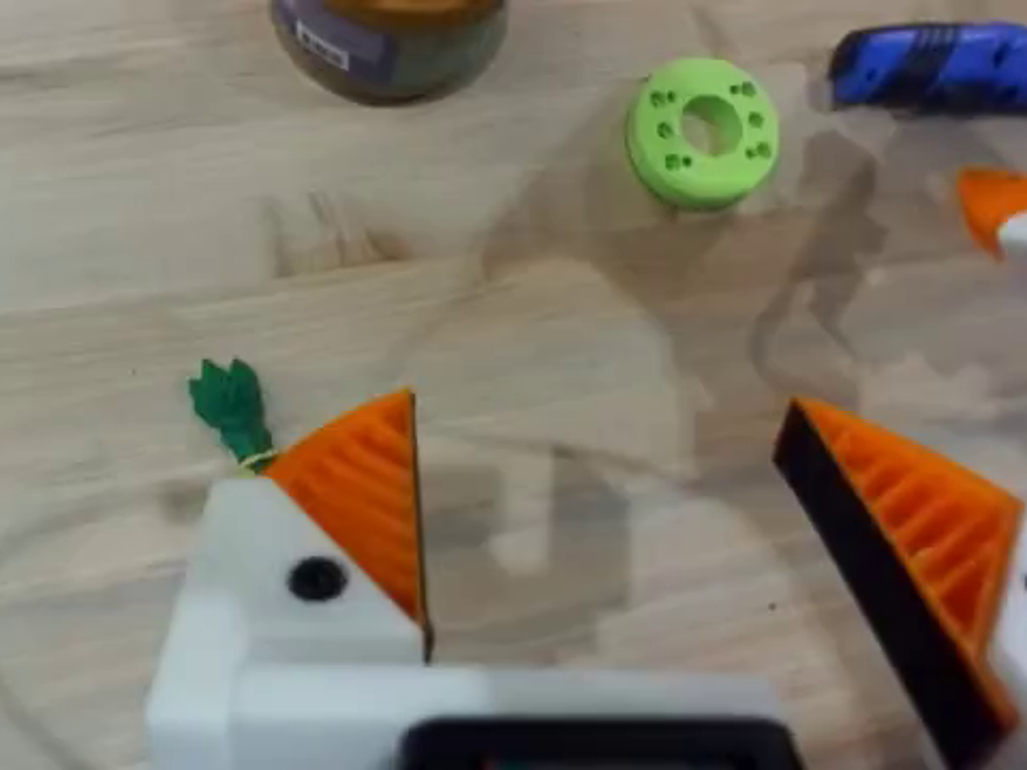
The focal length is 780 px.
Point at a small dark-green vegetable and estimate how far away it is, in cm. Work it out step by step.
Position in the image: (232, 407)
Opposite edges: (219, 364), (243, 462)
Size in pixels = √((243 − 219)² + (462 − 364)²) = 101 px
True size ≈ 5.1 cm
Distance = focal length × true size / size in pixels = 780 × 5.1 / 101 = 39.4 cm
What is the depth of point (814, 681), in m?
0.43
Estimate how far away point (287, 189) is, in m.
0.43
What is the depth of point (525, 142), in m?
0.45
